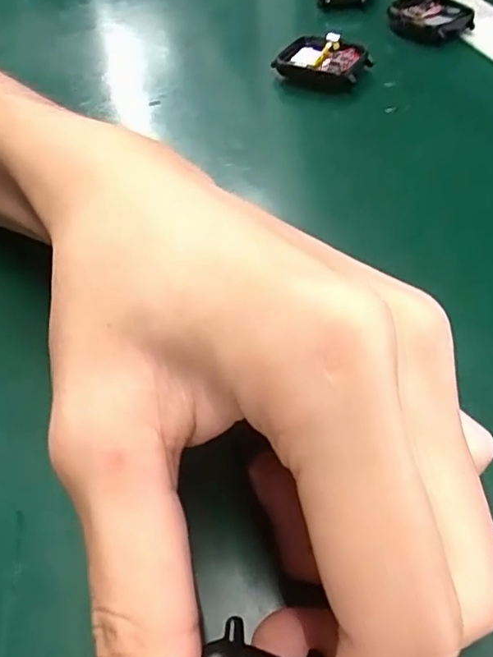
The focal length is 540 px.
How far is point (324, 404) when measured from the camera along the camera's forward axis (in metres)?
0.084

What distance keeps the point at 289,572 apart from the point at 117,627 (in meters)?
0.050

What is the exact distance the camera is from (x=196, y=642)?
9.6 cm

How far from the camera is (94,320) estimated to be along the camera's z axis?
0.115 meters

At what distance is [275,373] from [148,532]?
0.132 feet

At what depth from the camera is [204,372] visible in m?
0.101

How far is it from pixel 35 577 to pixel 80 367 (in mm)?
66

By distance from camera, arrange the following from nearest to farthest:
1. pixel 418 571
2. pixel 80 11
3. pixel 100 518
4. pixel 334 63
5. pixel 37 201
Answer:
1. pixel 418 571
2. pixel 100 518
3. pixel 37 201
4. pixel 334 63
5. pixel 80 11

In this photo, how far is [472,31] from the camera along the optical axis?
0.310 metres

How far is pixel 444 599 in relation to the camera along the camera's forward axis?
83 millimetres

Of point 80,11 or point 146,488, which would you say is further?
point 80,11

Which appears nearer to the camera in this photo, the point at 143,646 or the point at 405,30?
the point at 143,646

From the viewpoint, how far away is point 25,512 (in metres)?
0.153

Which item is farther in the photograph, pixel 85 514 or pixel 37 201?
pixel 37 201

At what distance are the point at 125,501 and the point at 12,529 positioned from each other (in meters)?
0.067

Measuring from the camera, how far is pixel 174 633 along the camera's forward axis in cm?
9.4

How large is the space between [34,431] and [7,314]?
55 mm

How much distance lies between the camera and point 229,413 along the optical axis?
4.05 inches

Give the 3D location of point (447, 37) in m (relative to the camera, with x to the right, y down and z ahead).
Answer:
(0.114, -0.166, 0.306)

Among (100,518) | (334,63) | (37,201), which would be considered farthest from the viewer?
(334,63)

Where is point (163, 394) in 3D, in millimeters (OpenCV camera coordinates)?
(-17, 13, 109)

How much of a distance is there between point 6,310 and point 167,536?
0.135 m

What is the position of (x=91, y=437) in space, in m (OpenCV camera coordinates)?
(-0.030, 0.021, 0.106)
